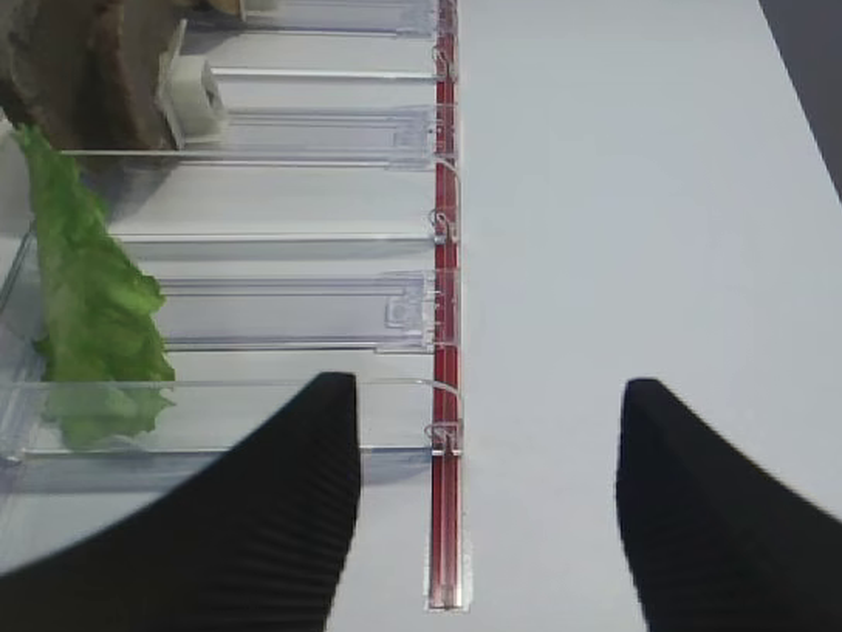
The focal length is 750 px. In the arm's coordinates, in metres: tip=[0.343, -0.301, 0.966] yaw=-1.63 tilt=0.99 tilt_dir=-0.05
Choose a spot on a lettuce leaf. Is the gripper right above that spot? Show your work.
Lettuce leaf: at (85, 299)
Where the gripper would land: (506, 618)
Offset right in the image ≈ -0.137 m
Offset up in the image ≈ 0.085 m
Image right, in the arm's axes = (cos(yaw), sin(yaw)) = (cos(-1.63), sin(-1.63)) = (-0.059, -0.998)
Image up, in the arm's axes = (-sin(yaw), cos(yaw)) = (0.998, -0.059)
Move = offset right · image right + offset up · image up = -0.137 · (-0.059, -0.998) + 0.085 · (0.998, -0.059) = (0.093, 0.132) m
Target = tip + move = (0.343, -0.301) + (0.093, 0.132) = (0.436, -0.169) m
Distance to move = √(0.093² + 0.132²) = 0.161 m
Lined up (within 0.02 m)? 0.161 ≥ 0.02, so no
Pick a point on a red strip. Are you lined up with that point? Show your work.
Red strip: at (446, 299)
Where the gripper would land: (506, 618)
Offset right in the image ≈ -0.025 m
Offset up in the image ≈ 0.131 m
Image right, in the arm's axes = (cos(yaw), sin(yaw)) = (cos(-1.63), sin(-1.63)) = (-0.059, -0.998)
Image up, in the arm's axes = (-sin(yaw), cos(yaw)) = (0.998, -0.059)
Move = offset right · image right + offset up · image up = -0.025 · (-0.059, -0.998) + 0.131 · (0.998, -0.059) = (0.132, 0.017) m
Target = tip + move = (0.343, -0.301) + (0.132, 0.017) = (0.475, -0.284) m
Distance to move = √(0.132² + 0.017²) = 0.133 m
Lined up (within 0.02 m)? 0.133 ≥ 0.02, so no
